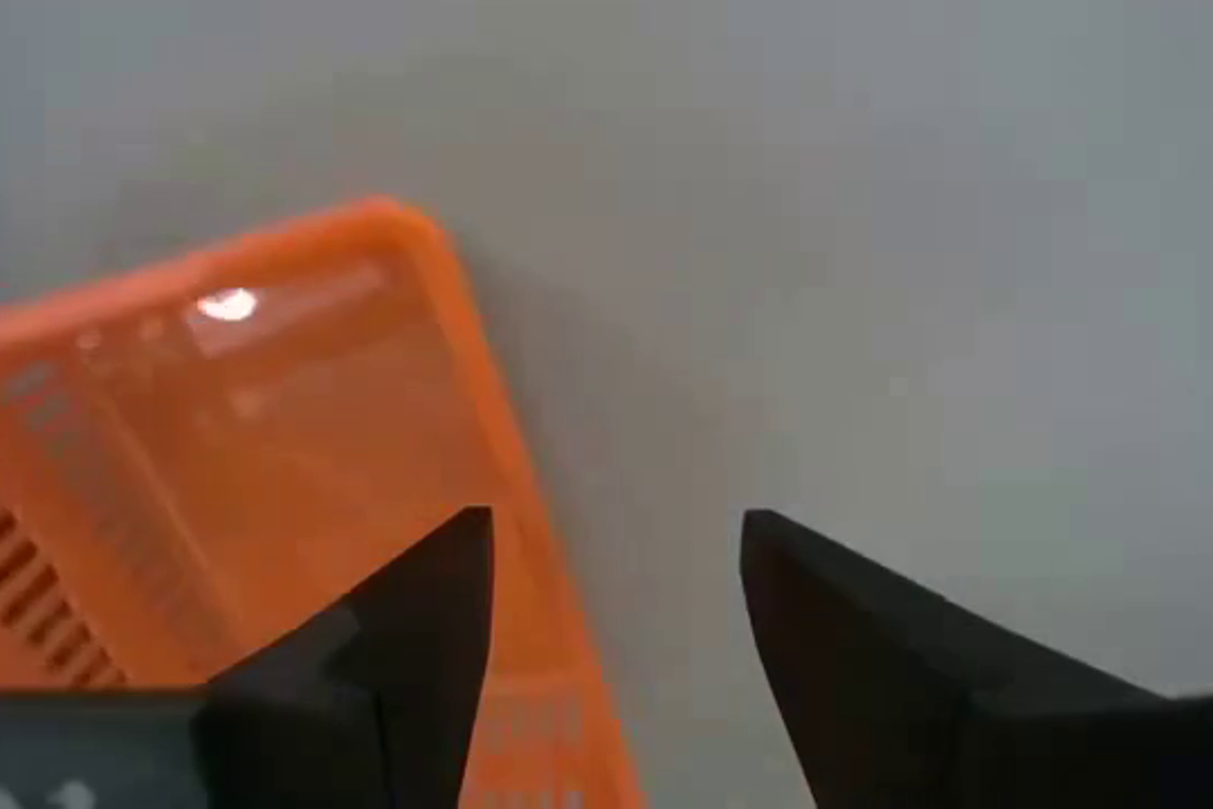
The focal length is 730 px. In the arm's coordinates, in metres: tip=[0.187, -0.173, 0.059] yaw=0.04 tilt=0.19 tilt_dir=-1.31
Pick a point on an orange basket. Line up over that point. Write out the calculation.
Orange basket: at (140, 459)
Going straight down, the gripper lands at: (582, 321)
Gap right in the image ~ -0.113 m
Gap up in the image ~ -0.032 m
Image right, in the arm's axes = (cos(yaw), sin(yaw)) = (cos(0.04), sin(0.04)) = (0.999, 0.040)
Image up, in the arm's axes = (-sin(yaw), cos(yaw)) = (-0.040, 0.999)
Move = gap right * image right + gap up * image up = -0.113 * (0.999, 0.040) + (-0.032) * (-0.040, 0.999) = (-0.112, -0.036) m
New position = tip + move = (0.187, -0.173) + (-0.112, -0.036) = (0.075, -0.209) m
Length of the move = sqrt((-0.112)**2 + (-0.036)**2) = 0.118 m
Already lined up (within 0.02 m)? 0.118 >= 0.02, so no
